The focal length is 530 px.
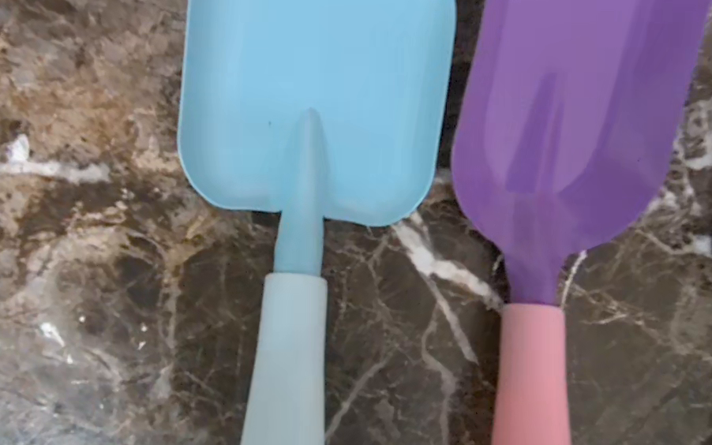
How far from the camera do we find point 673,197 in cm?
18.7

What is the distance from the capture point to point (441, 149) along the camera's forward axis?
0.169 m

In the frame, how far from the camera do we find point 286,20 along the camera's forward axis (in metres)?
0.143

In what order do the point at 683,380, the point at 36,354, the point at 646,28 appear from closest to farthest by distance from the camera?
the point at 36,354
the point at 646,28
the point at 683,380

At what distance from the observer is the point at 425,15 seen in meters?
0.149

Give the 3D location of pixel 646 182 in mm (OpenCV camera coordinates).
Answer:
(87, -11, 168)

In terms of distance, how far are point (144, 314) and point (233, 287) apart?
0.025m

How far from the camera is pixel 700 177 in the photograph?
191 mm

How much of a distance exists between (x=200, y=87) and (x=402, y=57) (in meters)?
0.055

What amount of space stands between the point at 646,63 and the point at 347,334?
114mm

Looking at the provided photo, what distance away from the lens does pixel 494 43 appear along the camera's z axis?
5.91 inches

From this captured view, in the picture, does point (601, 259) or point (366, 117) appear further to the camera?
point (601, 259)

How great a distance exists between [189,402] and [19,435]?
0.045m

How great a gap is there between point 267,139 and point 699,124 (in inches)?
5.87

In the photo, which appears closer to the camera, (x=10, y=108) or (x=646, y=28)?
(x=10, y=108)

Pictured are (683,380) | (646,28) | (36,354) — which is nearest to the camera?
(36,354)

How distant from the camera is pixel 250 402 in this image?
0.135 meters

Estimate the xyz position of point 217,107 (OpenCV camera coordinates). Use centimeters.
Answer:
(-3.8, -2.9, 14.0)

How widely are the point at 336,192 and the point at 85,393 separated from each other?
0.086 meters

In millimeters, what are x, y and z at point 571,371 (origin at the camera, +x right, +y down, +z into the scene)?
(68, 45, 175)

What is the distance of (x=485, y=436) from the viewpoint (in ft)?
0.547

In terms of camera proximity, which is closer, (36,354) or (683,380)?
(36,354)

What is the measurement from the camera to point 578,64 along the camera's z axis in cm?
15.9
